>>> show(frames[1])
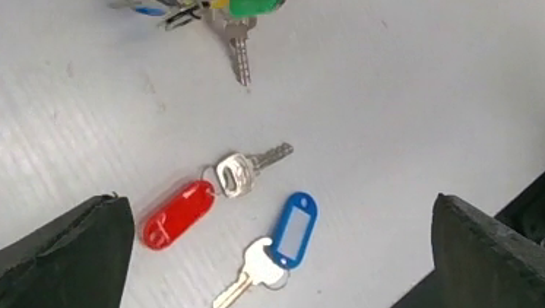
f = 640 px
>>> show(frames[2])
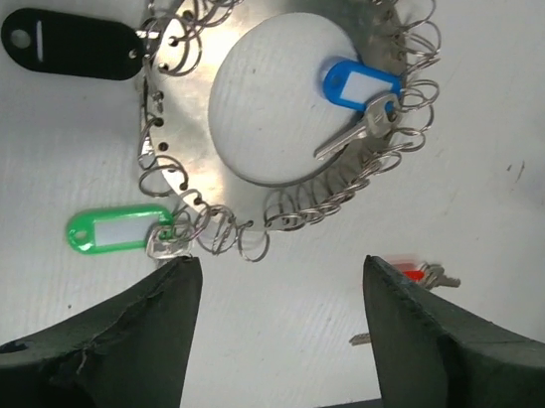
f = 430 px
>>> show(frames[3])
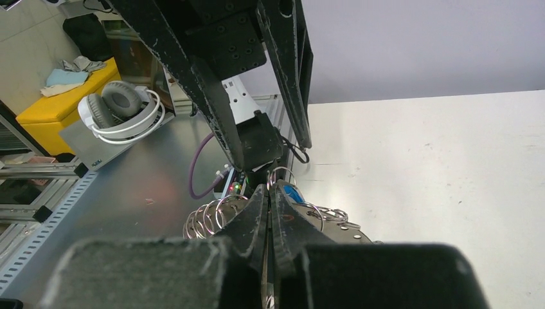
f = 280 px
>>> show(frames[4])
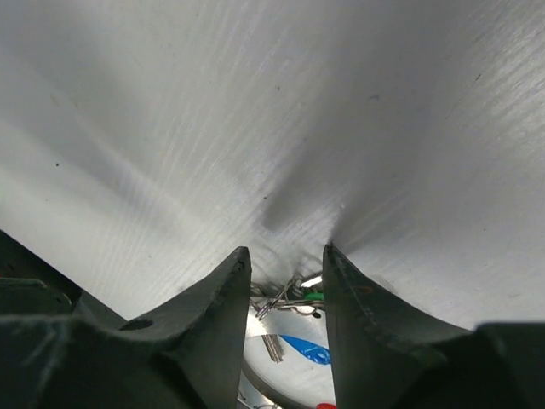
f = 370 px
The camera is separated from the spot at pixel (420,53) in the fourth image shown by 9.4 cm.
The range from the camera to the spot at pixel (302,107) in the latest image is 11.6 cm.
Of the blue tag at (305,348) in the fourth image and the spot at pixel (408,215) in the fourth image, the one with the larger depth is the blue tag at (305,348) in the fourth image.
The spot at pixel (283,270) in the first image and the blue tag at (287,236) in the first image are 2.1 cm apart.
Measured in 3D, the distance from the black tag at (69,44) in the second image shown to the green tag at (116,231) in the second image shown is 8.2 cm.
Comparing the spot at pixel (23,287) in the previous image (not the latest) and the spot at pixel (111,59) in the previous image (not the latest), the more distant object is the spot at pixel (111,59) in the previous image (not the latest).
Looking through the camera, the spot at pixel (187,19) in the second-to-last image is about 16.5 cm away.
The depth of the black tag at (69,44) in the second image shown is 15.3 cm.
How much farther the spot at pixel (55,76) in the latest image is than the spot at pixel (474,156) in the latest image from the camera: 4.5 cm.
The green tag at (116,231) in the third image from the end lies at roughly 19.8 cm from the camera.
